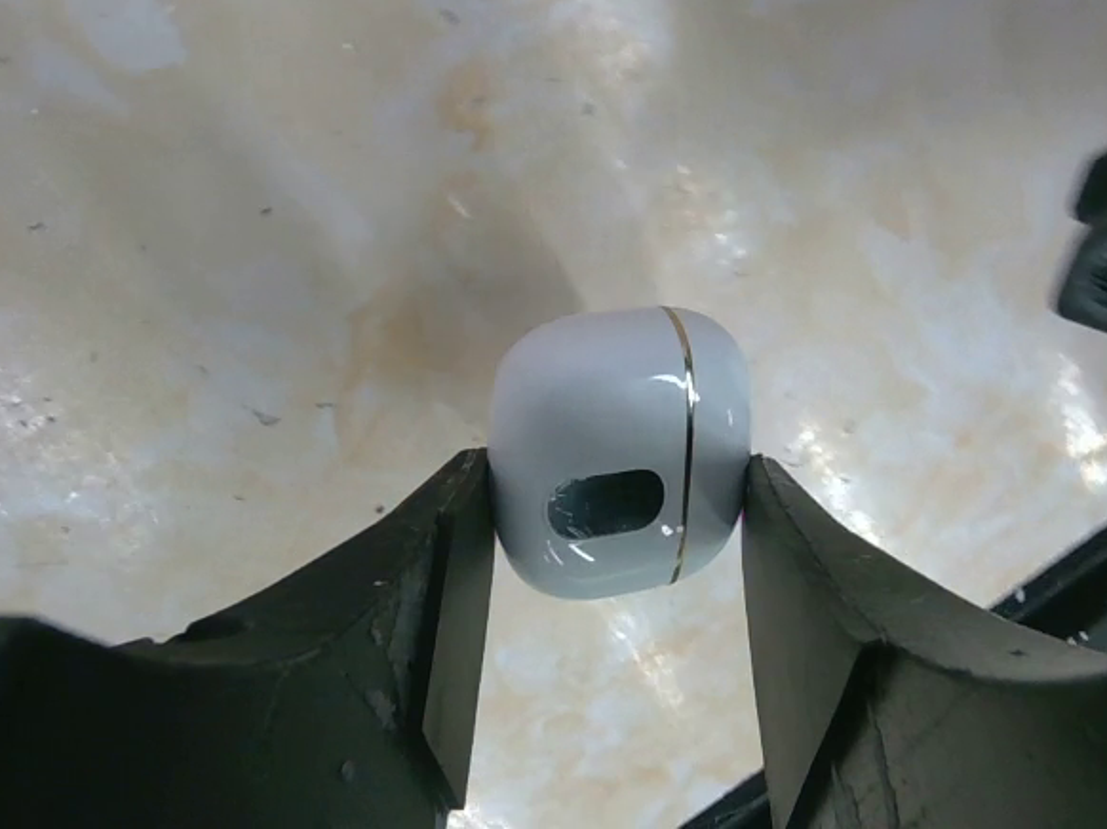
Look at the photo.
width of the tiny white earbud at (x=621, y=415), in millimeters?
42 millimeters
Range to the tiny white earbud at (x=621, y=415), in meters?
0.127 meters
